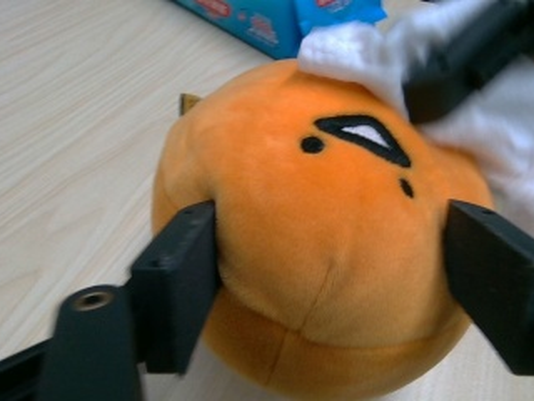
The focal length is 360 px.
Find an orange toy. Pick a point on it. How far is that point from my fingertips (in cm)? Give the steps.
Where the fingertips would meet: pixel (333, 221), depth ≈ 11.2 cm
Orange toy: pixel (337, 318), depth ≈ 7.9 cm
Ahead = object depth − fingertip depth = 7.9 − 11.2 = -3.3 cm
Right of the fingertips ≈ -0.2 cm
Down from the fingertips ≈ 1.9 cm
Distance = √(ahead² + right² + down²) = √((-3.3)² + (-0.2)² + 1.9²) = 3.8 cm
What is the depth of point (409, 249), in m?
0.08
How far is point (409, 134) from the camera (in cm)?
9.8
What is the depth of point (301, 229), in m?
0.09
